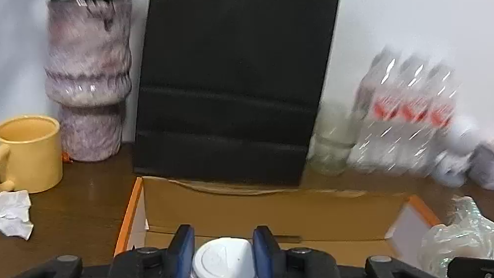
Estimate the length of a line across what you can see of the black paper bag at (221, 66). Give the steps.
Physical size ≈ 25.3 cm
Endpoints: (142, 54), (324, 83)
Size in the image = √((324 − 142)² + (83 − 54)²) = 184 px
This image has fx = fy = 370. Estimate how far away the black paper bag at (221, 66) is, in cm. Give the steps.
Distance from the camera = focal length × physical size ÷ size in the image = 370 × 25.3 ÷ 184 = 50.9 cm
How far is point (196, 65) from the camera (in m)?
0.49
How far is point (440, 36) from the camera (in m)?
0.59
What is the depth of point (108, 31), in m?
0.47
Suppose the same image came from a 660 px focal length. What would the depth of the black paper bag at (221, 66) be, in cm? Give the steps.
Distance from the camera = focal length × physical size ÷ size in the image = 660 × 25.3 ÷ 184 = 90.8 cm
